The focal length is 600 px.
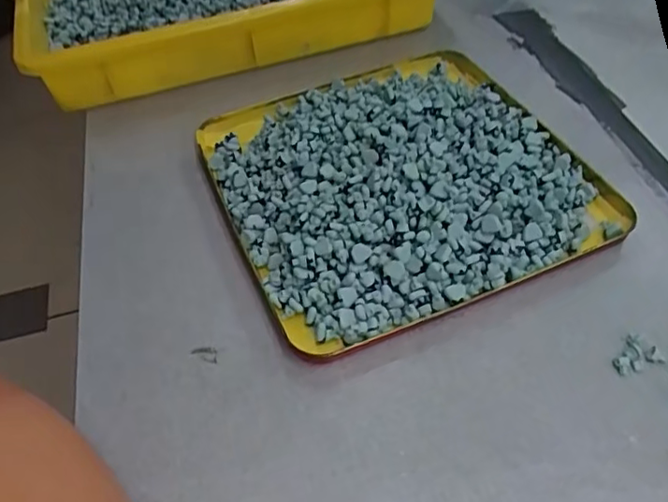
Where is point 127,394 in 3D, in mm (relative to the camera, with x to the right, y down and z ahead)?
(-116, 81, 336)

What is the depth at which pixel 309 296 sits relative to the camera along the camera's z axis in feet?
1.15

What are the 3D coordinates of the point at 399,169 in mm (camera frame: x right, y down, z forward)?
(43, -54, 395)

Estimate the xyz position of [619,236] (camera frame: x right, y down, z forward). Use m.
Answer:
(0.180, -0.009, 0.376)

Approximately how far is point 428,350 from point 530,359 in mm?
56

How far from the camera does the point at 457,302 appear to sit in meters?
0.34

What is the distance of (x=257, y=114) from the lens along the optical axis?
1.595ft

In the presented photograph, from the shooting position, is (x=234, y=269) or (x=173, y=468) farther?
(x=234, y=269)

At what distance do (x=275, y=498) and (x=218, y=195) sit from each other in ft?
0.71

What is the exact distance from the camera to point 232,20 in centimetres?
47.4

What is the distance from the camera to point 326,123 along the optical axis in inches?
16.96

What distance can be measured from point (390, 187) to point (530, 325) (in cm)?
12.0

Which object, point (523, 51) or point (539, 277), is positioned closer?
point (539, 277)

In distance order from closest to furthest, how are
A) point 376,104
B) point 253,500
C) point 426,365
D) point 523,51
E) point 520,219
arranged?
point 253,500 → point 426,365 → point 520,219 → point 376,104 → point 523,51

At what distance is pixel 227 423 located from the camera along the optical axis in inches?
12.68

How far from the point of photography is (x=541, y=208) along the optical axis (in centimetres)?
37.4

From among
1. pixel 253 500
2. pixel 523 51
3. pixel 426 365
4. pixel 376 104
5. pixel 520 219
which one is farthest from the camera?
pixel 523 51

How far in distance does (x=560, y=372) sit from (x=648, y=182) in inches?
6.79

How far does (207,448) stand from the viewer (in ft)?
1.03

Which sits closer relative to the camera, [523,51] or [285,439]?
[285,439]

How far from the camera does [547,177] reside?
1.315 ft

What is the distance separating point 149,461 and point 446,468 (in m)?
0.15

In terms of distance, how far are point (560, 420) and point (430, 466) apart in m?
0.07
